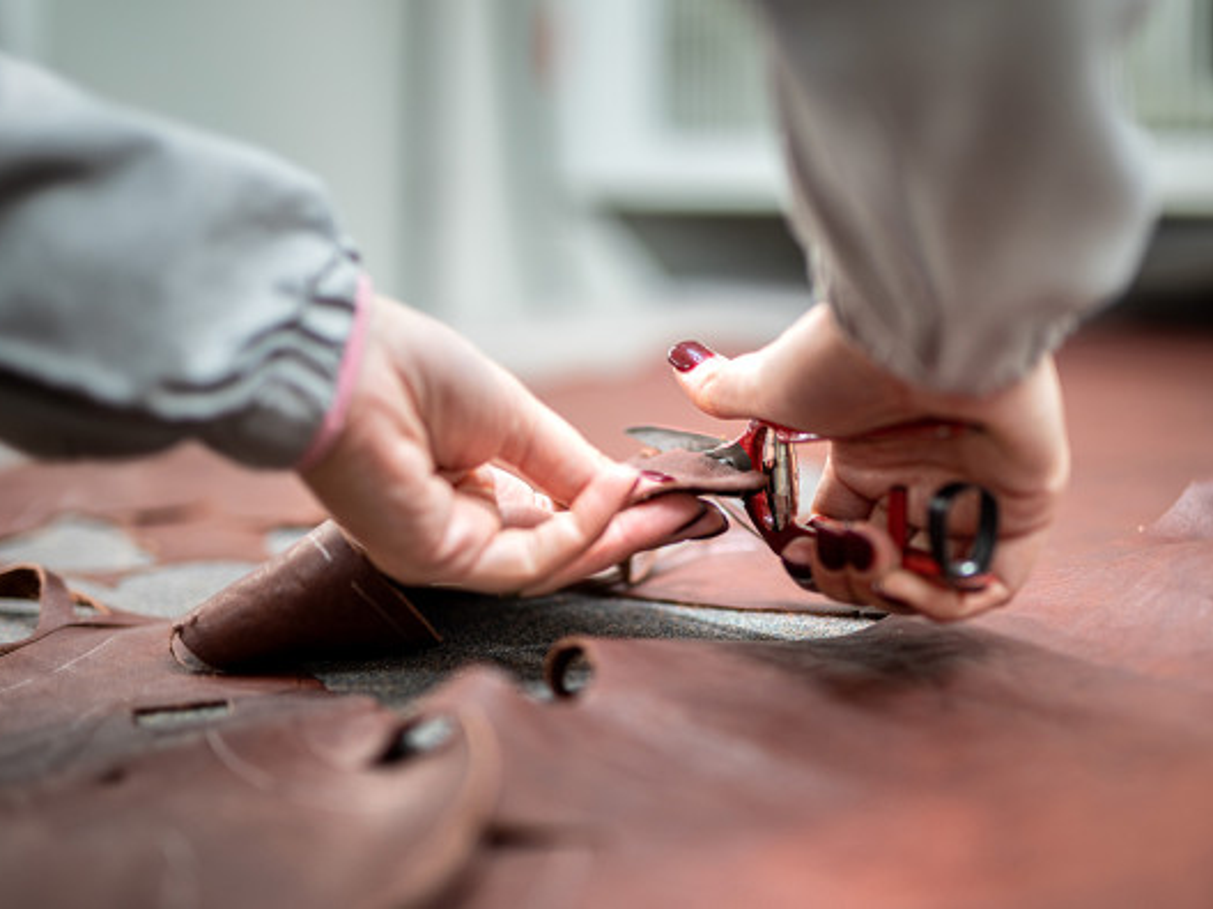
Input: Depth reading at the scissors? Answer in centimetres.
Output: 90.7 centimetres.
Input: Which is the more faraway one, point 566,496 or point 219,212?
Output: Point 566,496.
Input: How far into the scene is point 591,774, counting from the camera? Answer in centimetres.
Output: 74.5 centimetres.
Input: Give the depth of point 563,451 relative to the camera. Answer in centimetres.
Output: 87.3 centimetres.
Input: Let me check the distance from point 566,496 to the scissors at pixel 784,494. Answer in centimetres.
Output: 9.2 centimetres.
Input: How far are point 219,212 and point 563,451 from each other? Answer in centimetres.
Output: 17.8 centimetres.
